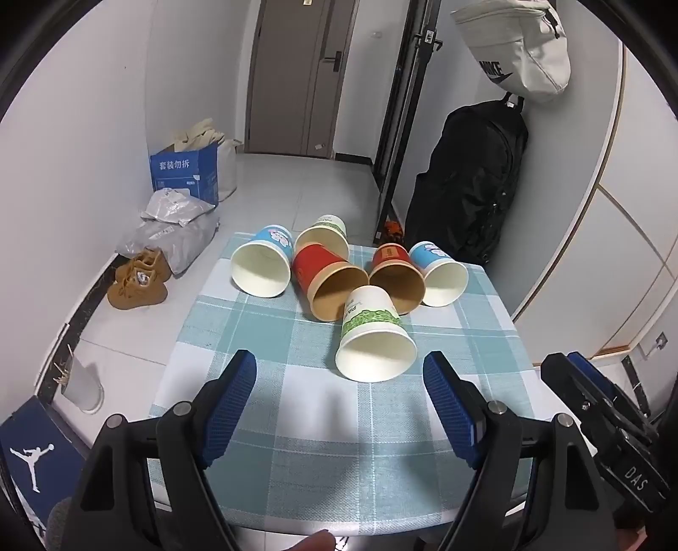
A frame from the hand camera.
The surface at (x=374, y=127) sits 201.5 cm from the camera.
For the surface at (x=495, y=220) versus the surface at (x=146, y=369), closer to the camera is the surface at (x=495, y=220).
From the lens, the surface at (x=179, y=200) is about 93.6 cm away.
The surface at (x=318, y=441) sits 18.8 cm from the camera.
